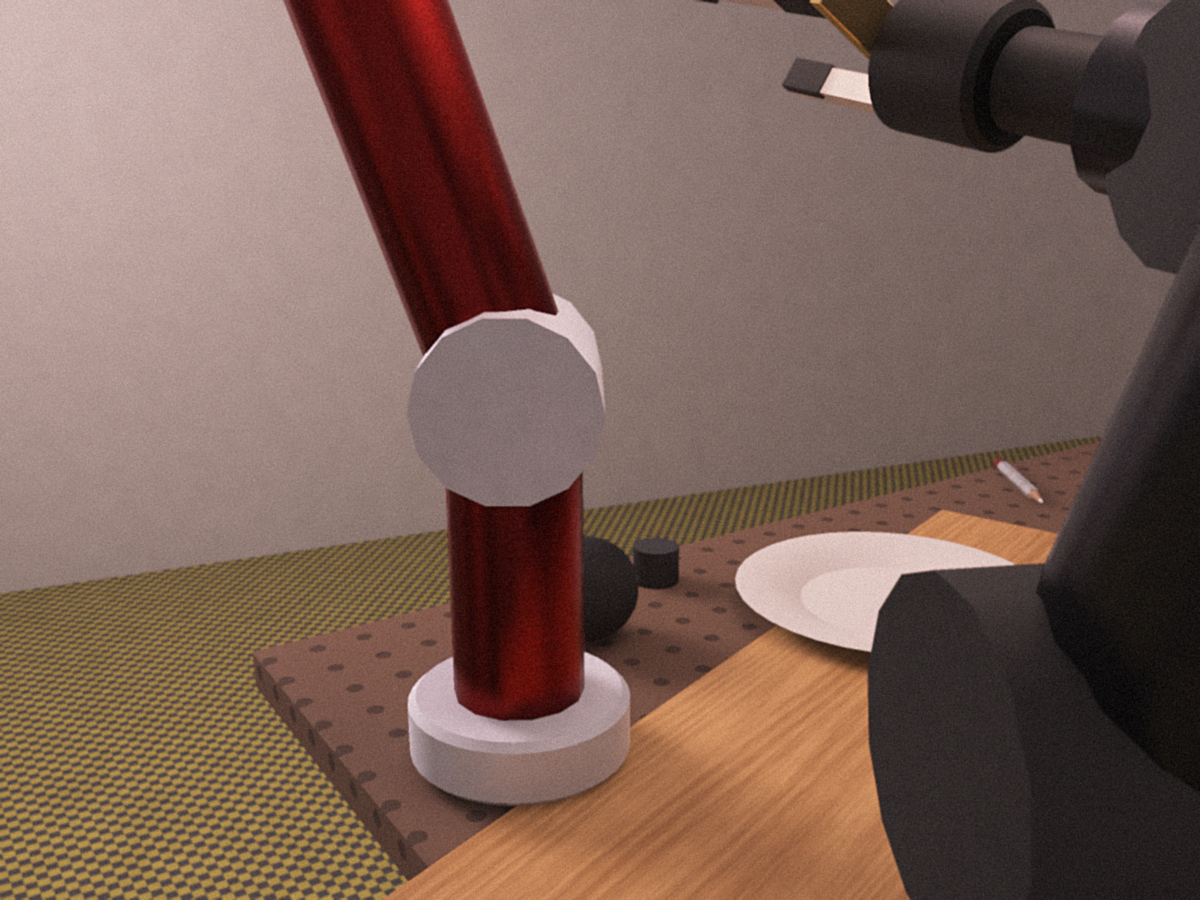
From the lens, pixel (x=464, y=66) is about 52.2 cm away.
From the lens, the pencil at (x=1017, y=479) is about 105.1 cm away.
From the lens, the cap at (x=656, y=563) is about 83.4 cm away.
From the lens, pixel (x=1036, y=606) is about 26.0 cm away.
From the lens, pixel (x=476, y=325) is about 51.8 cm away.
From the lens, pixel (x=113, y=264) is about 287.5 cm away.
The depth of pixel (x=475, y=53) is 308.1 cm.
